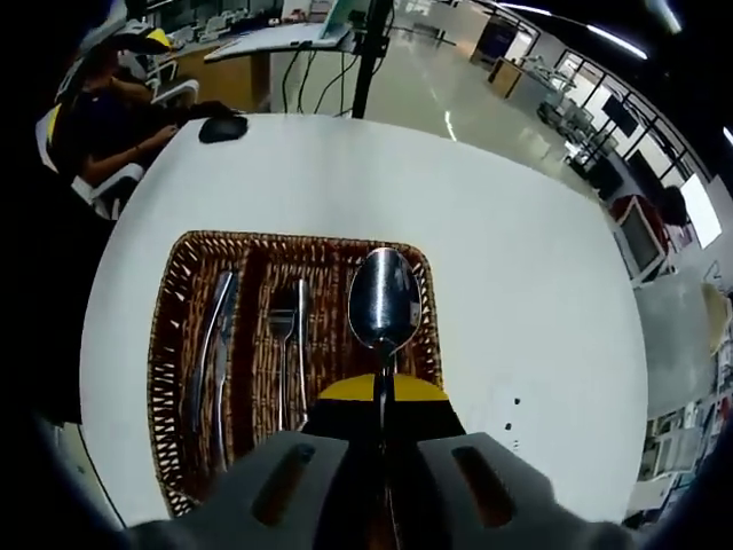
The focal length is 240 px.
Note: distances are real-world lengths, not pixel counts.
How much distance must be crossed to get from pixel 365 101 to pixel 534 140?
3.474 m

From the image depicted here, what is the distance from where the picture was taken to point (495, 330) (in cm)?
27.0

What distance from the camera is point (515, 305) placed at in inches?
11.55

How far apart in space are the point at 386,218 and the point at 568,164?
166.08 inches

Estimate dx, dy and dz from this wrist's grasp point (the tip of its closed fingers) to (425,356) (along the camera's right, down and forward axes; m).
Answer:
(0.029, 0.022, 0.070)

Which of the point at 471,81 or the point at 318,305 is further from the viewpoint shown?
the point at 471,81

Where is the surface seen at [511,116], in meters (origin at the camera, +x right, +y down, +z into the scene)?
(2.137, -2.449, 2.898)

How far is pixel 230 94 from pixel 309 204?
1.942m

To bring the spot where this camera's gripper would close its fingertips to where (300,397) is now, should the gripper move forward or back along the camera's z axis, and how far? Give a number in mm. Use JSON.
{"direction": "forward", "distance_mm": 56}

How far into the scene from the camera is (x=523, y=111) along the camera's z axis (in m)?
3.358

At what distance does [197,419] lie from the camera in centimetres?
14.4

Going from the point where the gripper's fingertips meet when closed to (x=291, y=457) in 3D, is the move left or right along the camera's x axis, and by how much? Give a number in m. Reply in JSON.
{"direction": "left", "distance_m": 0.035}

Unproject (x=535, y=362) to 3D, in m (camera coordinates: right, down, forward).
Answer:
(0.215, 0.130, 0.262)

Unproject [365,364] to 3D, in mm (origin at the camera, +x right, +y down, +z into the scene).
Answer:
(-12, 88, 208)

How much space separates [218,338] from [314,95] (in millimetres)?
2487

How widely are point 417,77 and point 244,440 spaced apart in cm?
395.2

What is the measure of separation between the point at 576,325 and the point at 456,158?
0.379 meters

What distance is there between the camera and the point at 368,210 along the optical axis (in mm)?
305

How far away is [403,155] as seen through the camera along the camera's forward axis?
37.3cm

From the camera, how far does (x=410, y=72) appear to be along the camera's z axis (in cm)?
275.1

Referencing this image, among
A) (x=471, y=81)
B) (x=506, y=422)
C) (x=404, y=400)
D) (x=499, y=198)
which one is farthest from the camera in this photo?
(x=471, y=81)

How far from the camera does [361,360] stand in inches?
8.24

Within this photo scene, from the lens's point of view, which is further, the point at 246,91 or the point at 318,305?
the point at 246,91

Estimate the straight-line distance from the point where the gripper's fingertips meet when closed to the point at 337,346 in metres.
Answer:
0.099

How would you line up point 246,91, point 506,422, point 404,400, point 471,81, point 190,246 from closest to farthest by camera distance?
1. point 404,400
2. point 190,246
3. point 506,422
4. point 246,91
5. point 471,81

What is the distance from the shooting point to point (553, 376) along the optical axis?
259 millimetres

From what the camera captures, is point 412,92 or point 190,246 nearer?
point 190,246
